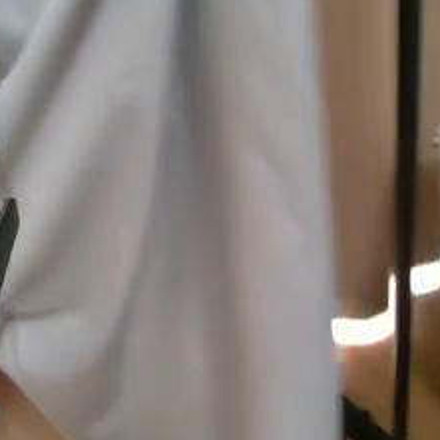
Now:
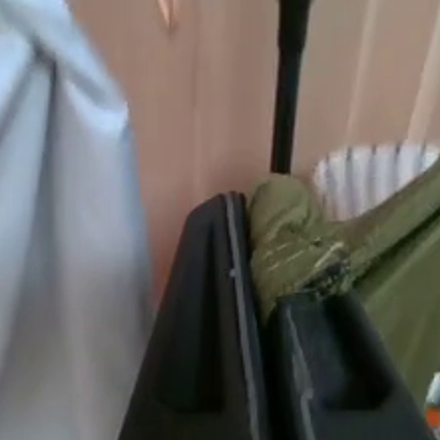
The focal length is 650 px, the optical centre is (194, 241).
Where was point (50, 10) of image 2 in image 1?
out of view
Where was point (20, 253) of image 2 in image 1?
[164, 75]
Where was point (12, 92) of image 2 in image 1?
out of view
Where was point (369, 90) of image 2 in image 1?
out of view
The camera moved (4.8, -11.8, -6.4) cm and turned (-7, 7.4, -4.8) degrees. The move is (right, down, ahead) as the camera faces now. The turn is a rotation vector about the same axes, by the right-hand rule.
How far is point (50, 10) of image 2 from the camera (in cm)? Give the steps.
Same point in image 1: out of view, so can't triangulate
Depth by eye ≈ 23.5 cm
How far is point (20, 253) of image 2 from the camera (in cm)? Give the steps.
Same point in image 1: (164, 75)
Lens distortion: small
Without the rotation = (164, 75) rotated by (7, -7.4, 4.8) degrees = (94, -21)
Disparity in y = -21 - 253 = -274 px
Pixels from centre = -21 - 241 = -262 px
Depth = (focal length · move down - pixels from centre · move ahead) / disparity = (650 · (-11.8) - (-262) · (-6.4)) / (-274) = (-7670 - 1676.8) / (-274) = -9346.8 / (-274) = 34.1 cm
